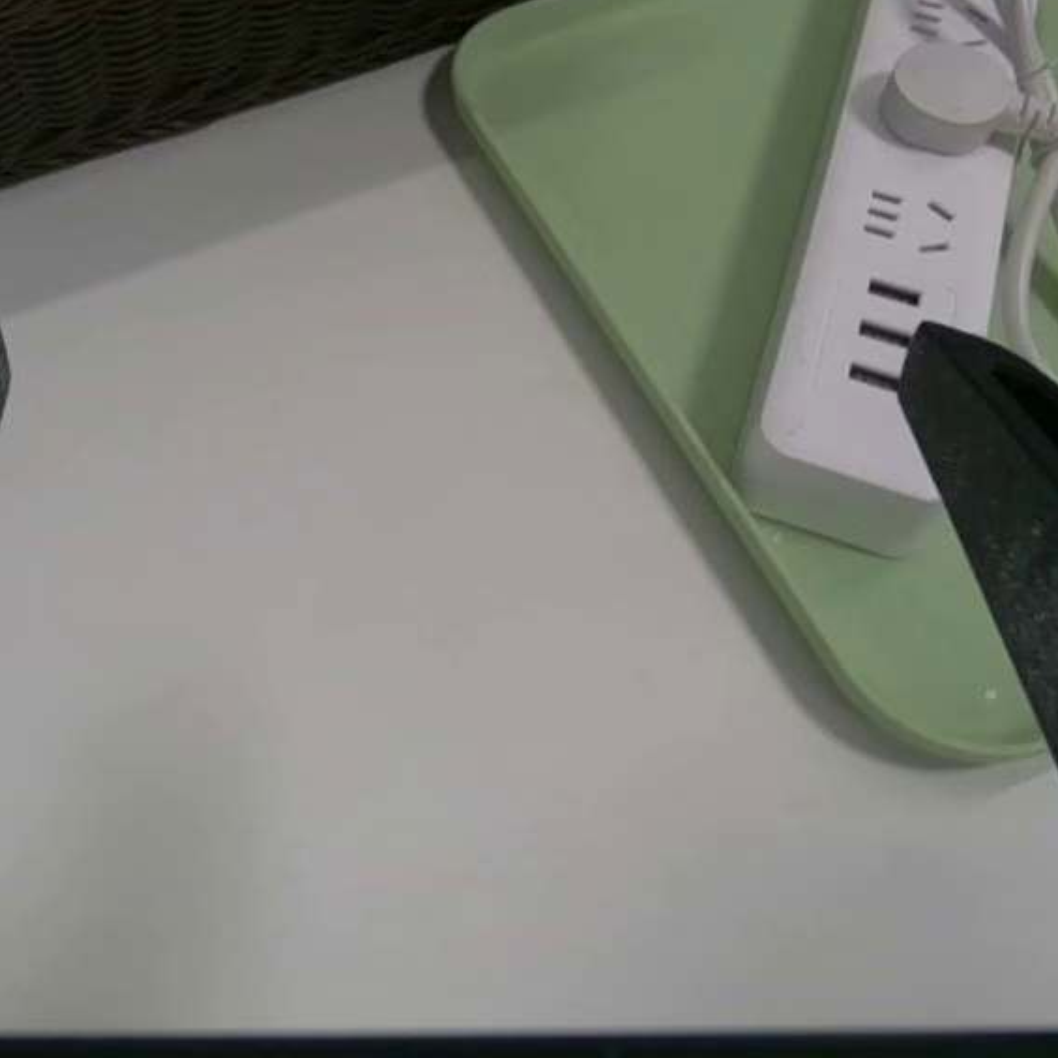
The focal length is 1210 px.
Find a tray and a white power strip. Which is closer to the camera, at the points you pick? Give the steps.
Tray: pixel (652, 81), depth: about 39.4 cm
White power strip: pixel (894, 259), depth: about 31.1 cm
Depths: 31.1 < 39.4
Closer: white power strip
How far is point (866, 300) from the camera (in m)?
0.304
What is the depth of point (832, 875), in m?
0.262
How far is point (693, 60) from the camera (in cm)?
39.8
